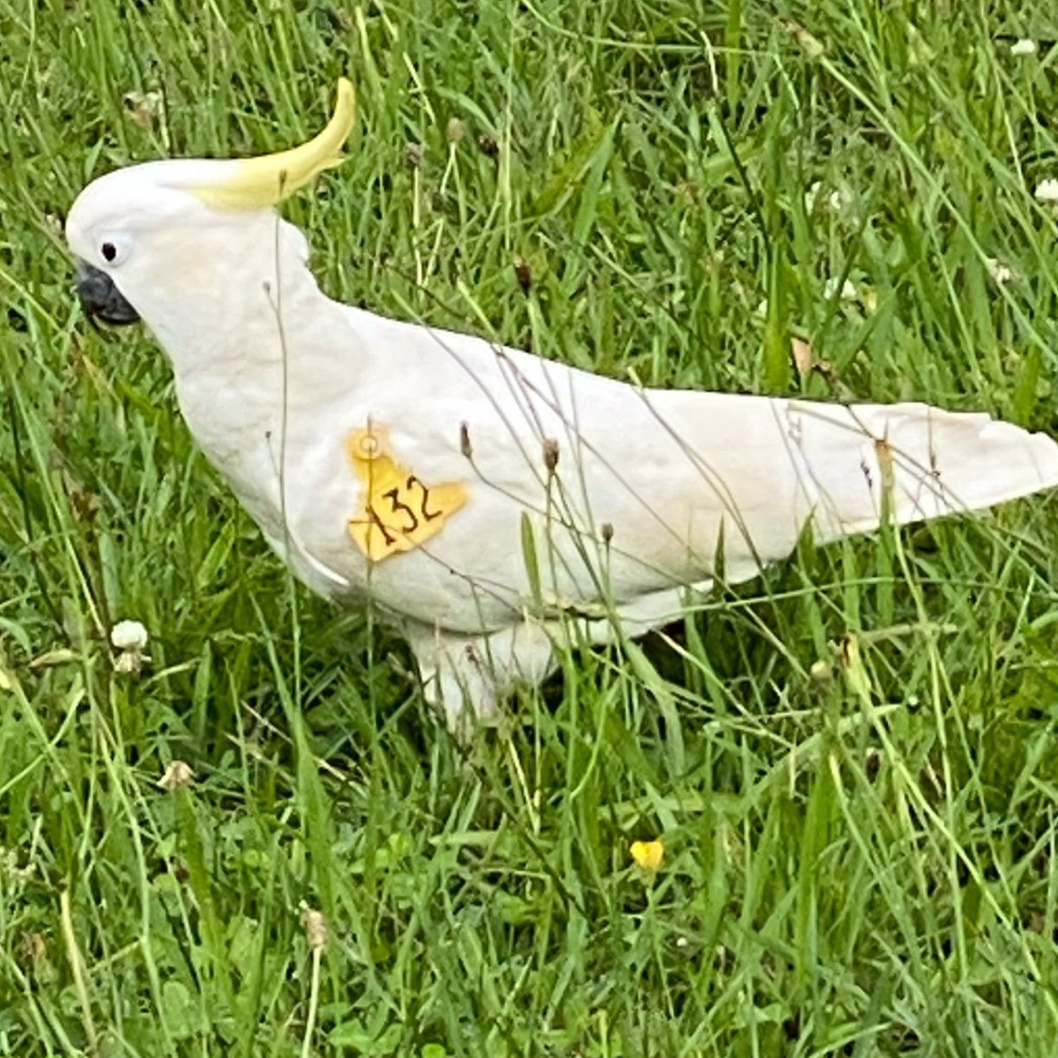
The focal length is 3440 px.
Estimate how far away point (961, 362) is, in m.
1.772
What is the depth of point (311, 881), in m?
1.510
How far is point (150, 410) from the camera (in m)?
1.788
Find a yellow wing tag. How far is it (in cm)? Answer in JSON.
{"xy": [394, 499], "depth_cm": 151.2}
